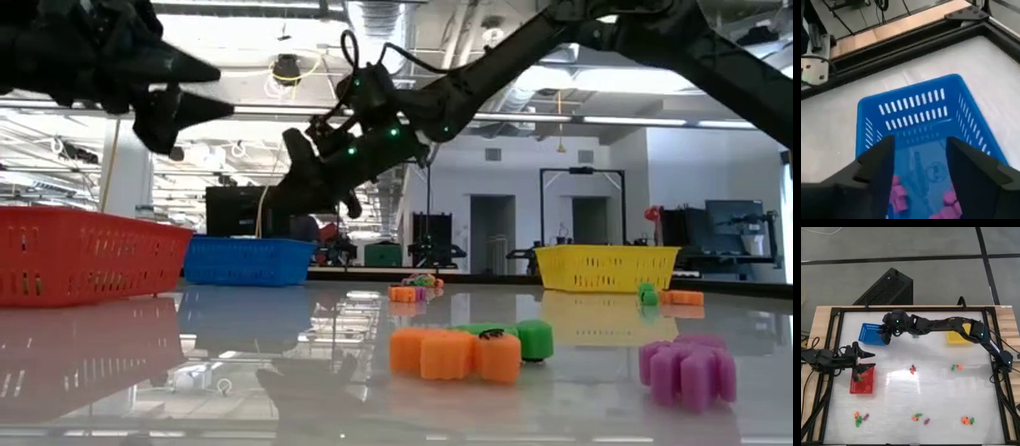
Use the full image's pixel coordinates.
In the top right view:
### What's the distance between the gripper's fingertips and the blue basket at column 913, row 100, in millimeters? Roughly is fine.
121

